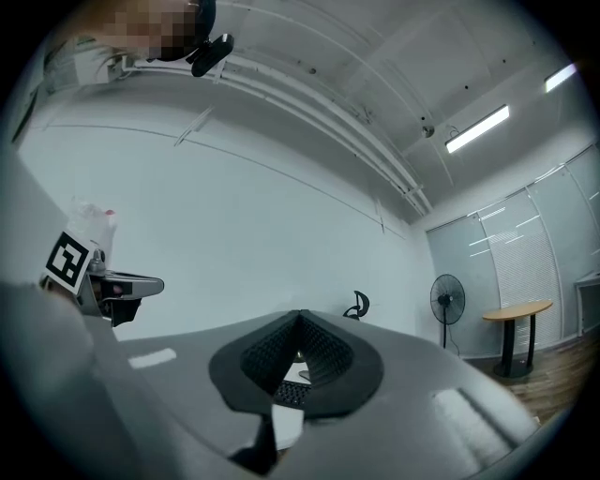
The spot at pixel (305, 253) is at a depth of 108.8 cm.
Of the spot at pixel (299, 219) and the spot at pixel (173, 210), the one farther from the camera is the spot at pixel (299, 219).
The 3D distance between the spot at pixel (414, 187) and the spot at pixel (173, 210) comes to 295.5 cm.
